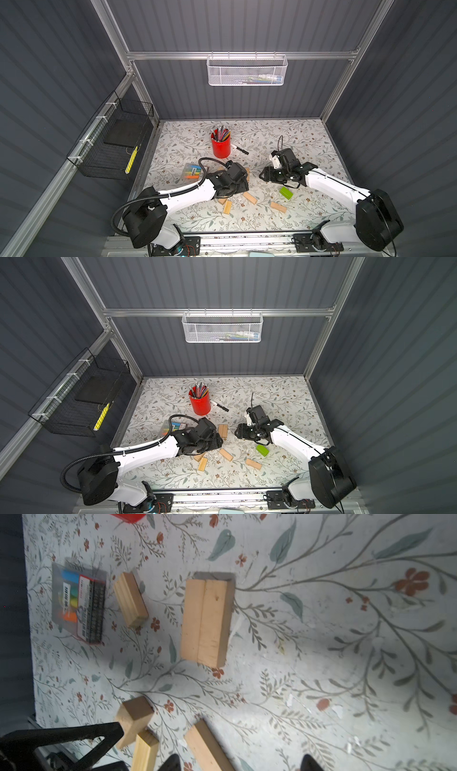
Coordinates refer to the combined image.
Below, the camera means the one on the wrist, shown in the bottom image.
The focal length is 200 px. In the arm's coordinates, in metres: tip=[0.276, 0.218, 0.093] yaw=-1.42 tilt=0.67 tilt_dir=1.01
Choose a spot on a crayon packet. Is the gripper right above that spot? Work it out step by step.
Crayon packet: pixel (79, 604)
Where the gripper would land: (289, 711)
Gap right in the picture ≈ -0.315 m
Gap up in the picture ≈ 0.111 m
Picture right, in the arm's axes = (cos(yaw), sin(yaw)) = (cos(-1.42), sin(-1.42)) = (0.150, -0.989)
Picture up, in the arm's axes = (-sin(yaw), cos(yaw)) = (0.989, 0.150)
Move = gap right · picture right + gap up · picture up = -0.315 · (0.150, -0.989) + 0.111 · (0.989, 0.150) = (0.063, 0.328) m
Target = tip + move = (0.276, 0.218) + (0.063, 0.328) = (0.339, 0.546) m
Distance to move = √(0.063² + 0.328²) = 0.334 m
Lined up (within 0.02 m)? 0.334 ≥ 0.02, so no
